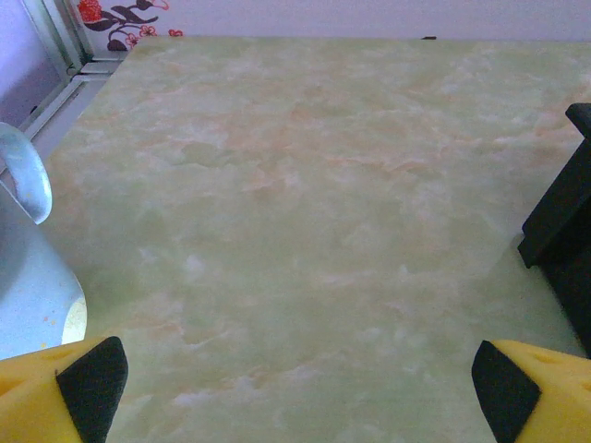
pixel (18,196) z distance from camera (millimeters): 182
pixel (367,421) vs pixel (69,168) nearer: pixel (367,421)
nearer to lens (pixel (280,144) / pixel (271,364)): pixel (271,364)
